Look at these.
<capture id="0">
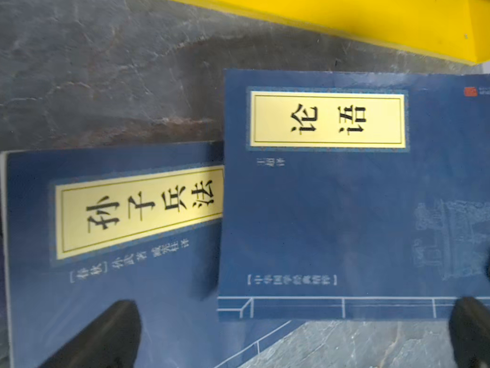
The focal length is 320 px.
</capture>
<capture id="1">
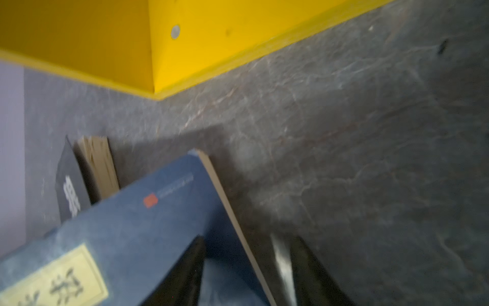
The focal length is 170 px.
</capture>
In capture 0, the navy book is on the right.
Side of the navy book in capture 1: left.
